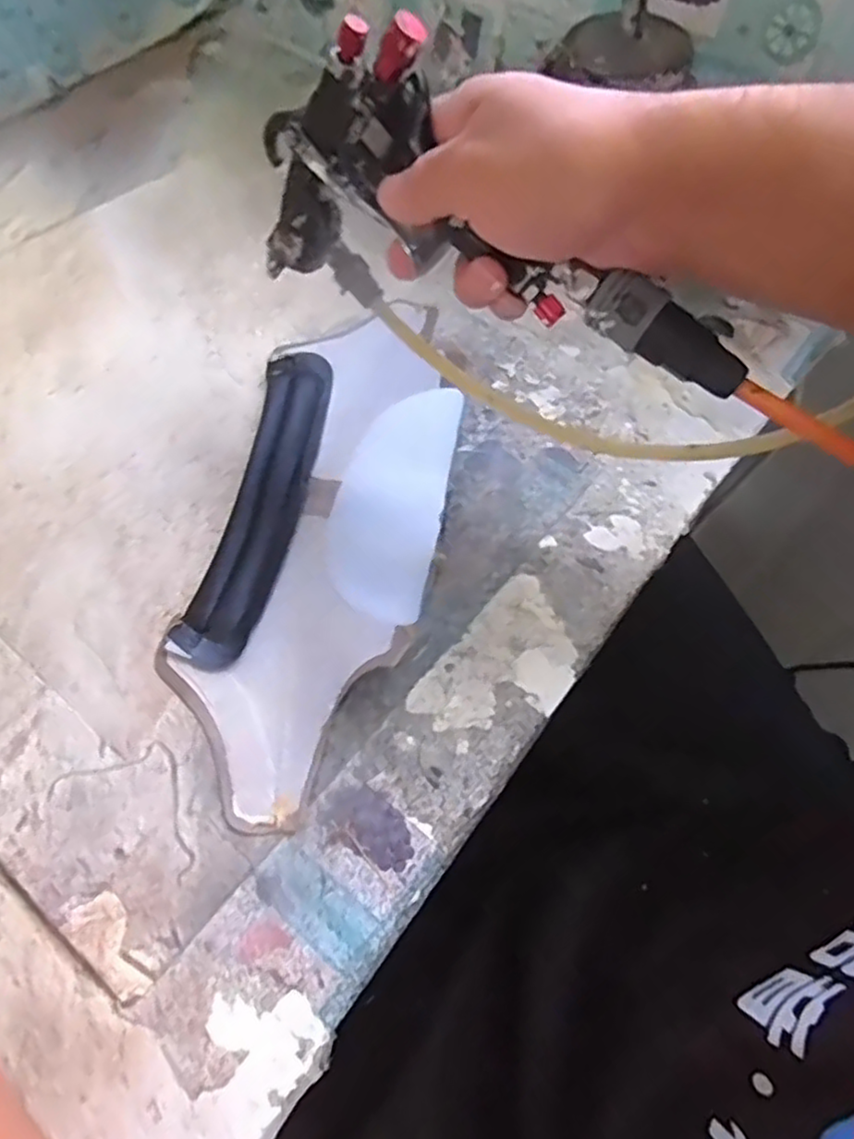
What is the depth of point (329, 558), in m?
0.391
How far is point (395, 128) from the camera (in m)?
0.291
